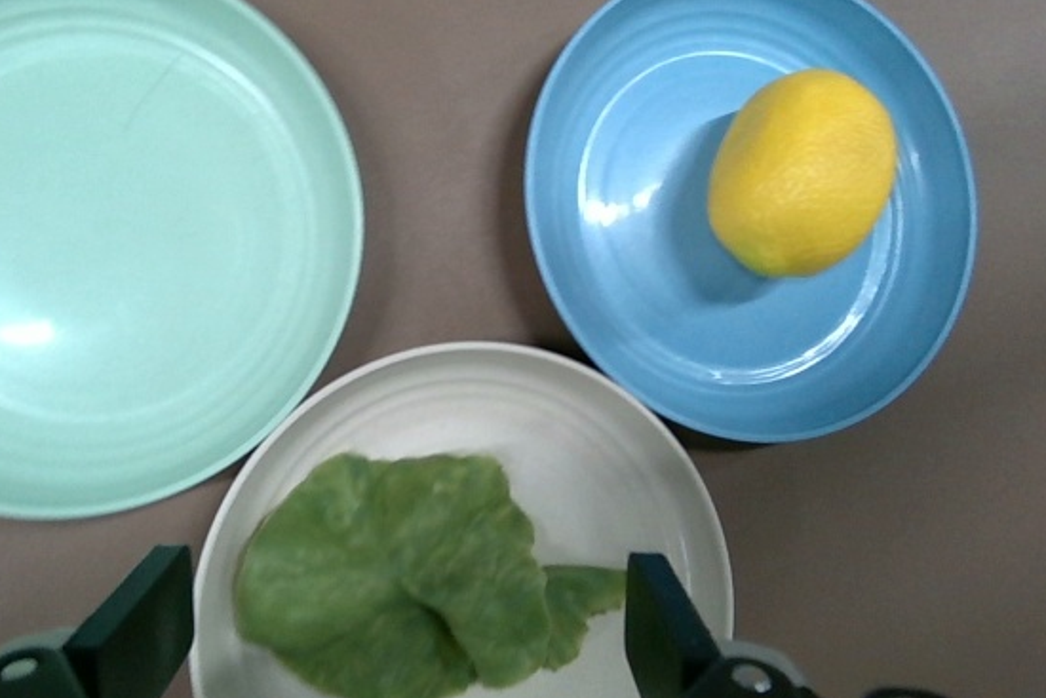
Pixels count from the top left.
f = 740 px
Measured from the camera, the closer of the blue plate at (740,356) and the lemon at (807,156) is the lemon.
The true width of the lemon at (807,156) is 6.1 cm.
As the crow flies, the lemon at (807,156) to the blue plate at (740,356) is 8.8 cm.
